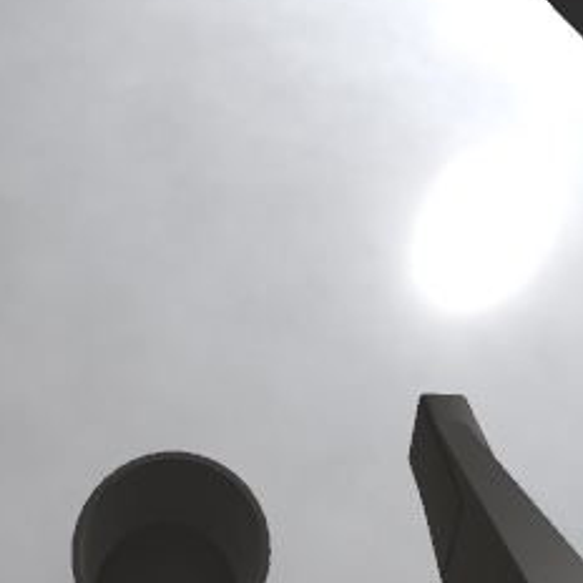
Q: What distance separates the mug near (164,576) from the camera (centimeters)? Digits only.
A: 34.6
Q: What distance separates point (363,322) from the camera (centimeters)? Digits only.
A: 44.9
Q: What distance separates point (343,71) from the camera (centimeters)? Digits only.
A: 57.1
